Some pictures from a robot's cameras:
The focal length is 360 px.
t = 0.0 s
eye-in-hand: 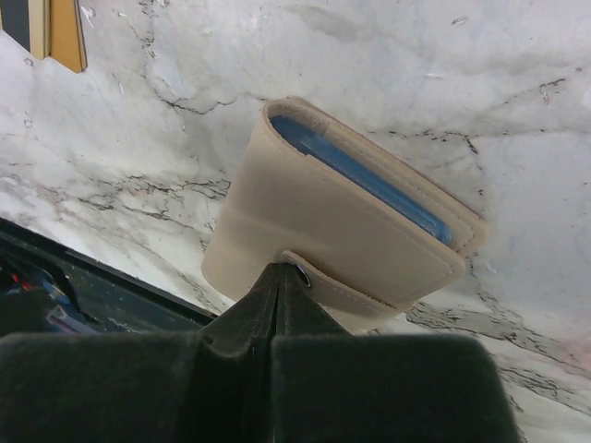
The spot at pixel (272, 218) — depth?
13.2 cm

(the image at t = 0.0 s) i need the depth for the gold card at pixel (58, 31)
13.1 cm

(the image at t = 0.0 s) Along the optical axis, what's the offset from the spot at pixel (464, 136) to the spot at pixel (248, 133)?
3.1 cm

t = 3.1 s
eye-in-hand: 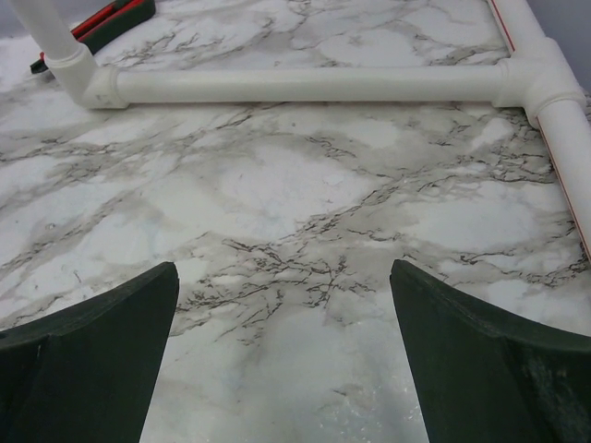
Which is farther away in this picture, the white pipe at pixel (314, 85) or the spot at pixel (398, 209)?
the white pipe at pixel (314, 85)

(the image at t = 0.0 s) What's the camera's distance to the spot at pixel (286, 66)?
10.5 cm

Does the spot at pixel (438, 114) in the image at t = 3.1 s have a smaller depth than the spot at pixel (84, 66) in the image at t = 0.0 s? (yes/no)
no

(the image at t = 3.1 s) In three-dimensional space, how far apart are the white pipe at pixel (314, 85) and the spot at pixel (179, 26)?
20.4 cm

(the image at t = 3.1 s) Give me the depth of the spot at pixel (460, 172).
24.9 cm

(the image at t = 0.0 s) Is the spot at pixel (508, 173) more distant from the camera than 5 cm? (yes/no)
yes

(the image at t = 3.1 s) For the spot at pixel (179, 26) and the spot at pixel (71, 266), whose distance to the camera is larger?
the spot at pixel (179, 26)

